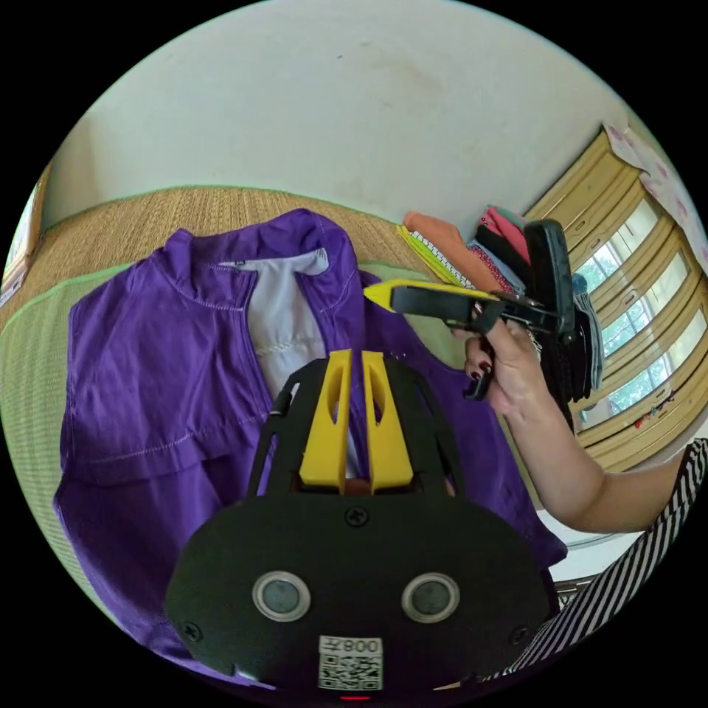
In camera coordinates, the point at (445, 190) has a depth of 565mm.
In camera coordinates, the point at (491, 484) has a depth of 249mm.
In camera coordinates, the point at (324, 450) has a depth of 71mm.
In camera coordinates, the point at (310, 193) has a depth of 437mm.
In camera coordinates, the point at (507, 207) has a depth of 720mm.
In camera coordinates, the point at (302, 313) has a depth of 249mm.
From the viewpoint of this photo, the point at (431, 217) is 603mm away.
